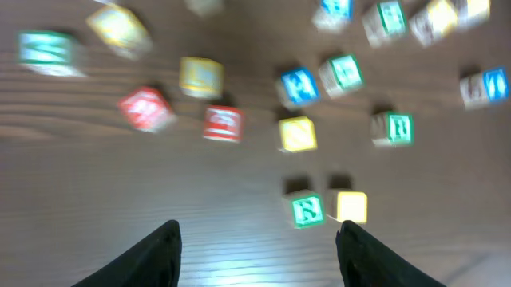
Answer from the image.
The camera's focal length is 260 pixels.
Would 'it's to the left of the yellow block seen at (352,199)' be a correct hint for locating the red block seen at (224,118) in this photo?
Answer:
yes
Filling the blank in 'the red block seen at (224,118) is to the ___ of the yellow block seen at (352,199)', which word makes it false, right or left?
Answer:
right
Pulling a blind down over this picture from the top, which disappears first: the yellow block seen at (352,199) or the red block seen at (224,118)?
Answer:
the red block
